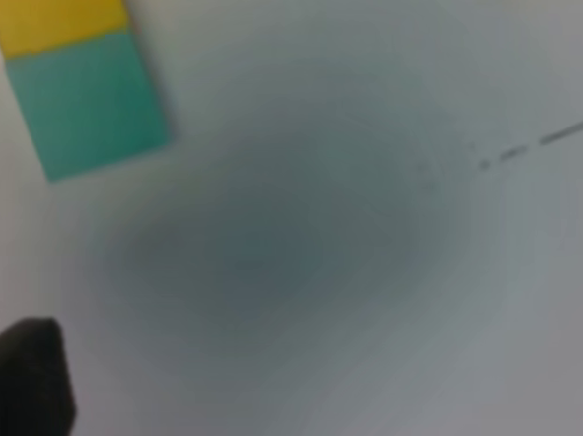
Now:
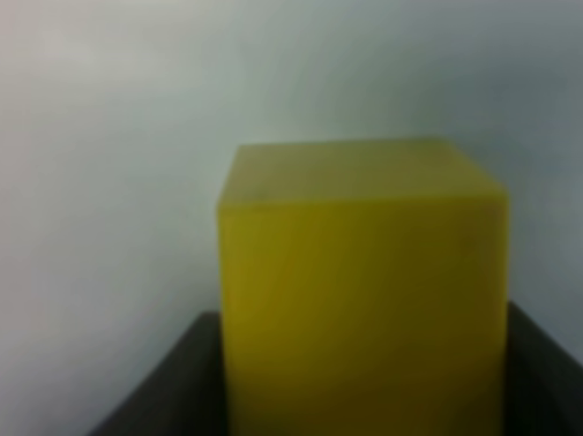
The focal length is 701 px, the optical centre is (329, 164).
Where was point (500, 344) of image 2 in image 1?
on the gripper
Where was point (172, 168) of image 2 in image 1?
out of view
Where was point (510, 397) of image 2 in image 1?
on the gripper
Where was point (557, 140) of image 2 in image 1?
out of view
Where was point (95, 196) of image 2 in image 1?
out of view
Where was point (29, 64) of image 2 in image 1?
out of view
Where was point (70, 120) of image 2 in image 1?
out of view
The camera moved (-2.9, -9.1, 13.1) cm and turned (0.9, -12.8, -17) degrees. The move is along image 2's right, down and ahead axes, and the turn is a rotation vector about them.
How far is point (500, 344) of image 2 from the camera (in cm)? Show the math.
Same point in image 1: it moves with the camera, so can't triangulate
Depth by eye: about 10.2 cm
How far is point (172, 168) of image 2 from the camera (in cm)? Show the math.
Same point in image 1: out of view, so can't triangulate
Depth by eye: about 14.0 cm
